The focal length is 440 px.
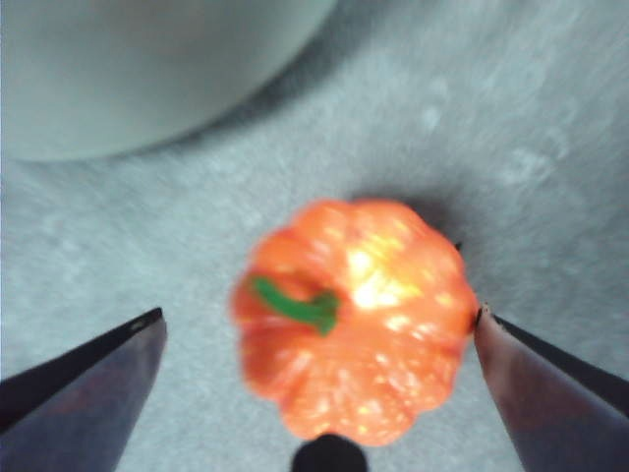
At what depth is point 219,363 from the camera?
188 mm

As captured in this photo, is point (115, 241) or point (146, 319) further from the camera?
point (115, 241)

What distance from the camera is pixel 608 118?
18.4cm

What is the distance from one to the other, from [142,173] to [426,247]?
0.134 meters

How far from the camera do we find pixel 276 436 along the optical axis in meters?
0.183

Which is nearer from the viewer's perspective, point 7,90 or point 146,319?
point 146,319

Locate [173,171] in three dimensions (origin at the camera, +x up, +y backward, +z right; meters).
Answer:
(0.028, -0.199, -0.067)

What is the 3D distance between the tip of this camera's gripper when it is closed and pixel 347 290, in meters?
0.012

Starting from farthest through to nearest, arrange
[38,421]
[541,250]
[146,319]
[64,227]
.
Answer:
1. [64,227]
2. [541,250]
3. [146,319]
4. [38,421]

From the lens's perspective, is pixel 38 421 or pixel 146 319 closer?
pixel 38 421

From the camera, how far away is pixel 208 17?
19.7 centimetres

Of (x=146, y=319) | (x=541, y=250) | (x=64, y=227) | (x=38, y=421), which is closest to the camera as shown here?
(x=38, y=421)

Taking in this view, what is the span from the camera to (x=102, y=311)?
19.5 cm

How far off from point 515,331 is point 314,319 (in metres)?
0.054

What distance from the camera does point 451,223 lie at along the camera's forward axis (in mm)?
185

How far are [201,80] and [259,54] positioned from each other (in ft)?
0.088

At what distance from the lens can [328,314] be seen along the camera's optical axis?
5.15 inches

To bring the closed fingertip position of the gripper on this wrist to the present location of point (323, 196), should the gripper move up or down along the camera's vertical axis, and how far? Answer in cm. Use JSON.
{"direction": "up", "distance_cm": 4.3}

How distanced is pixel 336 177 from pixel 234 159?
0.152 feet

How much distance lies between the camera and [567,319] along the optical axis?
0.177 metres

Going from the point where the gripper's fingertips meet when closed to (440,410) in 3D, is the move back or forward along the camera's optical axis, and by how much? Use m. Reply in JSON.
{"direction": "forward", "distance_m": 0.044}

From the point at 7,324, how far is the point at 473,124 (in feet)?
0.732

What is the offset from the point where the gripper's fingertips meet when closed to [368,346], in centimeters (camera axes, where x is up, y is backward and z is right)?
(-0.8, 0.0, 1.4)

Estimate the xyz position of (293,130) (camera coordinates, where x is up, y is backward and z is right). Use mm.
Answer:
(46, -196, -13)

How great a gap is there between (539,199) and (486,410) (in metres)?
0.088

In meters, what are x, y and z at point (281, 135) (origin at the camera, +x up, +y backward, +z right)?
(0.044, -0.196, -0.018)

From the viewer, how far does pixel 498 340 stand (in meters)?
0.117
